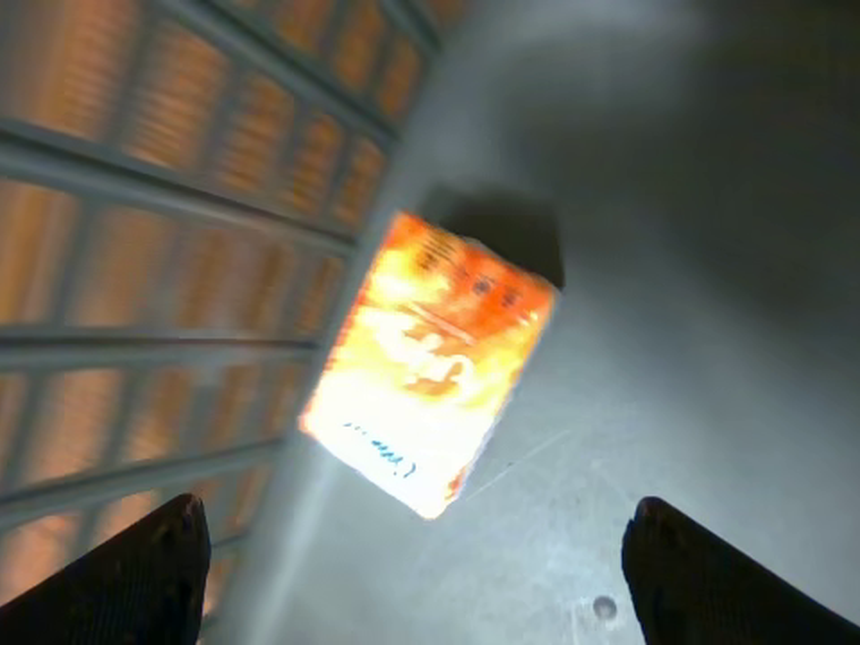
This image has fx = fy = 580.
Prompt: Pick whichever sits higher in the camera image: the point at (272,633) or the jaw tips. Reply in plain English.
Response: In the camera image, the jaw tips appear higher than the point at (272,633).

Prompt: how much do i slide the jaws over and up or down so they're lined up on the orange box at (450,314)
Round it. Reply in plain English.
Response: The sideways and vertical offset from the gripper's axis to the orange box at (450,314) is 1 cm to the right and 1 cm up.

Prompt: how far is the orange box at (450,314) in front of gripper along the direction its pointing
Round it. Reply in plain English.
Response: The along-axis distance from the fingertips to the orange box at (450,314) works out to 7 cm.

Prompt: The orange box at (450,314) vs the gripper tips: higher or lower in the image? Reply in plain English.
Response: The orange box at (450,314) is higher in the image.

